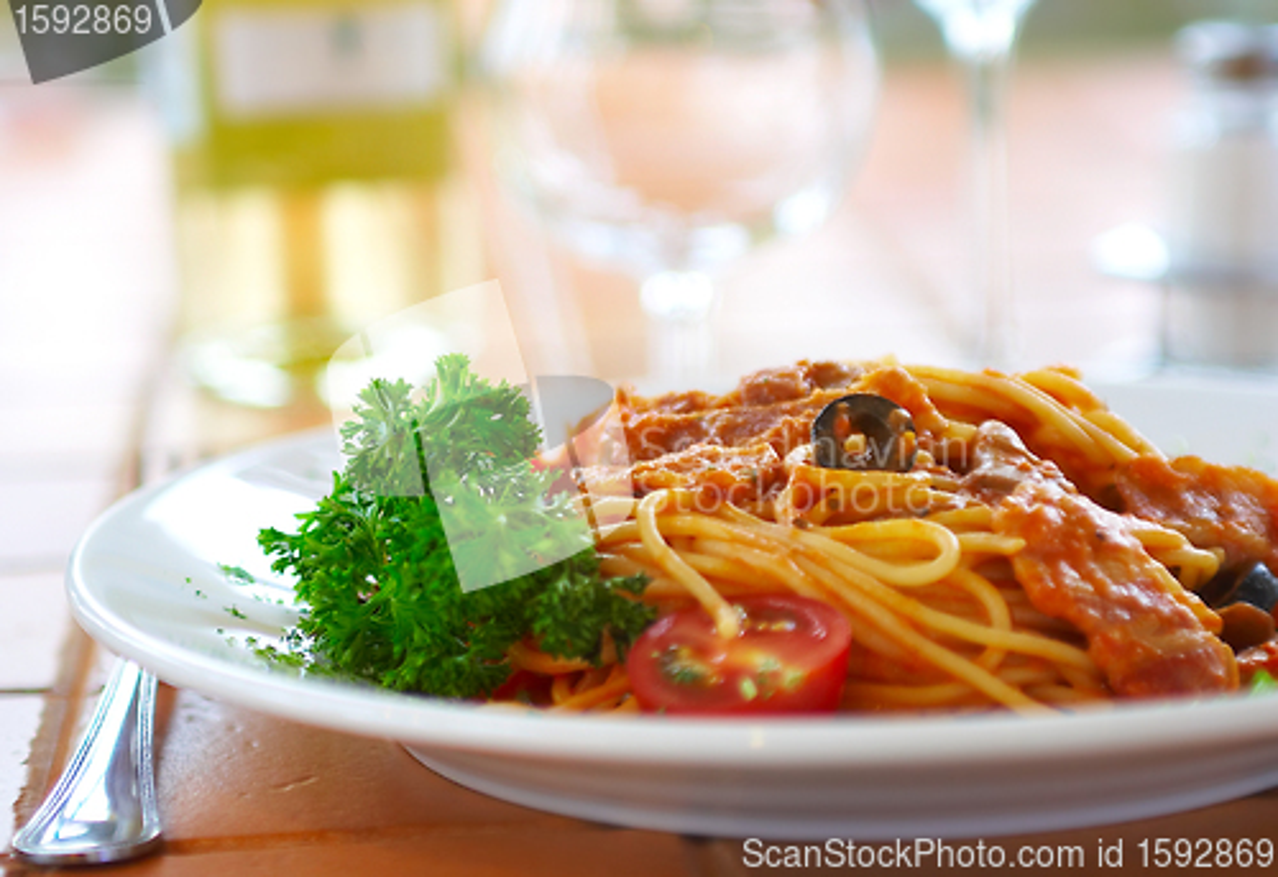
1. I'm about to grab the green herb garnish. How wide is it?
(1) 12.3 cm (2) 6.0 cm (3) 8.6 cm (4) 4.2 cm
2
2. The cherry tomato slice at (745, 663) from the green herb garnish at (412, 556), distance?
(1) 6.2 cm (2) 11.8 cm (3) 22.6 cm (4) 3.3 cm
1
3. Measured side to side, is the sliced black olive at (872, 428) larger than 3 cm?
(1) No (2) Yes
1
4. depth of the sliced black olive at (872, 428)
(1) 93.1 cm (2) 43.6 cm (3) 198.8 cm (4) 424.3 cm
2
